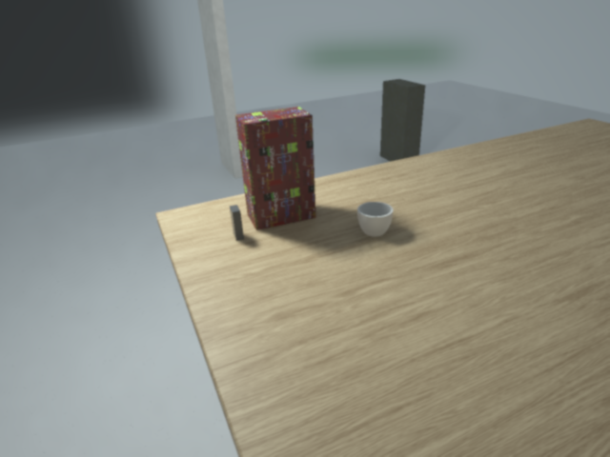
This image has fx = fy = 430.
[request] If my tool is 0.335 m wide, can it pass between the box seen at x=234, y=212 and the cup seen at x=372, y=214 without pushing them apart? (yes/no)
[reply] No
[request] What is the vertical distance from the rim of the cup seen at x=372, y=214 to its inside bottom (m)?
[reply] 0.045
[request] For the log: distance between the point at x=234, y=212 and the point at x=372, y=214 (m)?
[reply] 0.266
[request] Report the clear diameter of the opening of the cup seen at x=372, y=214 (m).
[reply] 0.059
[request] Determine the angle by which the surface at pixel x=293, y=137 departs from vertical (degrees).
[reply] 0
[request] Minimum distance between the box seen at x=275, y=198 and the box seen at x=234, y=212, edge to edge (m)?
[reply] 0.030
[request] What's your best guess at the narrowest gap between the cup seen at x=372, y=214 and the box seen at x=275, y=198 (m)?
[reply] 0.096
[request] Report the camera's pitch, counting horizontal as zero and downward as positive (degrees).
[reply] 29
